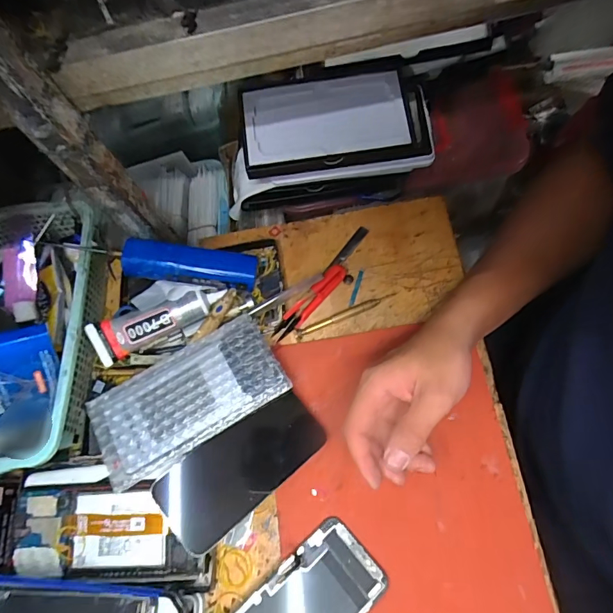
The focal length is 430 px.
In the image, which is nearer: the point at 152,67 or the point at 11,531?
the point at 152,67

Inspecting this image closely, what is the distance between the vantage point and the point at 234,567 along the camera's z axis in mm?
374

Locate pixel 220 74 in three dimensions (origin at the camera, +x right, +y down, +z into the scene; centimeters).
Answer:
(-6.3, -16.9, 31.5)

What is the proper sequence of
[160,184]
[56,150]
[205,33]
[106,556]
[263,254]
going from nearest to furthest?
[205,33] → [56,150] → [106,556] → [263,254] → [160,184]

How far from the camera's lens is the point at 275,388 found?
15.30 inches

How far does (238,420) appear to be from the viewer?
379mm

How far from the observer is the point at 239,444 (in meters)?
0.379

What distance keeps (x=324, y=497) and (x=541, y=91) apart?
0.600 meters

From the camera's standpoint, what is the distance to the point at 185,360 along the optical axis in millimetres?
409

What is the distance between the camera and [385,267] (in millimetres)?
454

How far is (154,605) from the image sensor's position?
1.077ft

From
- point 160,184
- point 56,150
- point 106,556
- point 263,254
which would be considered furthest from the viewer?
point 160,184

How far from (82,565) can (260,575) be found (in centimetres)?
14.8

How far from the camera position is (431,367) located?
330 millimetres

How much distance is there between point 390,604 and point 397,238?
332mm

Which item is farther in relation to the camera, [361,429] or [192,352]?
[192,352]

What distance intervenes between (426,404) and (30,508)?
1.139ft

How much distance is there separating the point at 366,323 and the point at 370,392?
0.116 m

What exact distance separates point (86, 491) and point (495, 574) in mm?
345

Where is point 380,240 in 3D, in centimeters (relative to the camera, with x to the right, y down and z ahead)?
(8.0, -7.1, 46.6)

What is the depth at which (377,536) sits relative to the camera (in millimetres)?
361

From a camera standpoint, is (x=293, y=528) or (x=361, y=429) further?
(x=293, y=528)

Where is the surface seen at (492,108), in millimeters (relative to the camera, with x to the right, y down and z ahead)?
(225, -239, 523)
